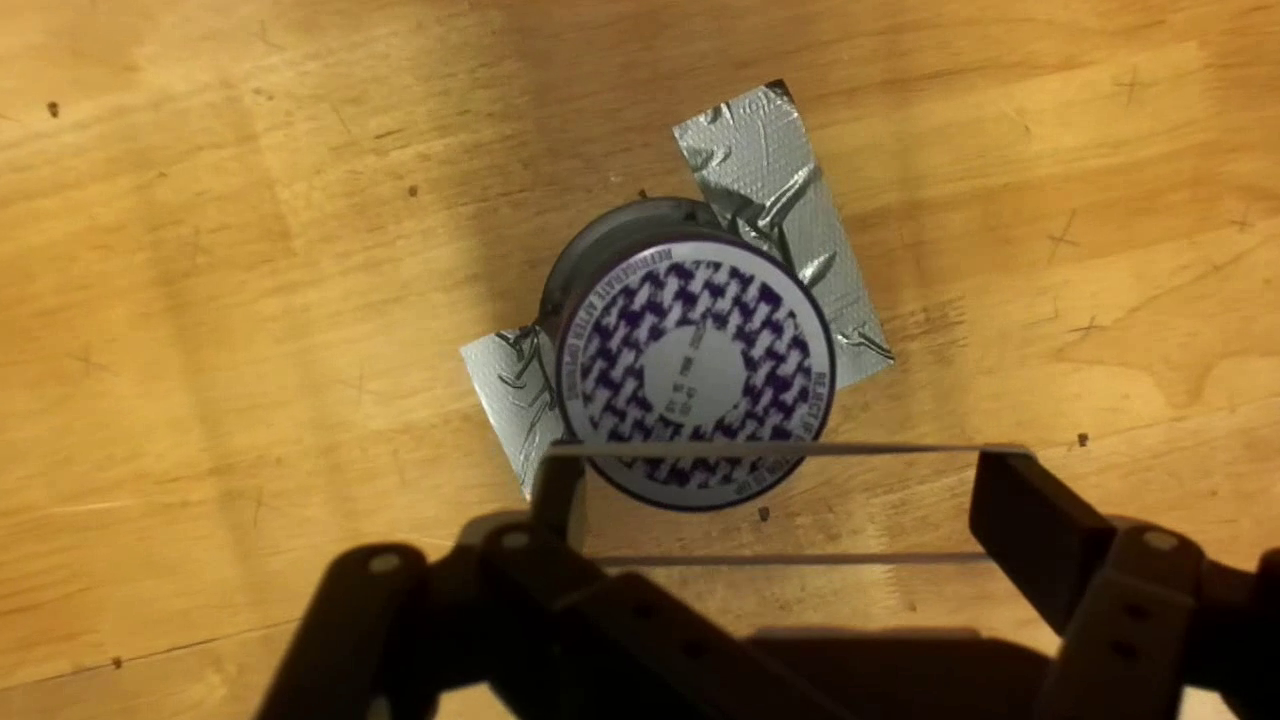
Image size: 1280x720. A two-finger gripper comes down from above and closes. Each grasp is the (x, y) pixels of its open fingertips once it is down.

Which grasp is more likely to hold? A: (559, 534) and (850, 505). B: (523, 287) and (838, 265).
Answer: B

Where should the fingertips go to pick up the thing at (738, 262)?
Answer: [[543, 430], [839, 290]]

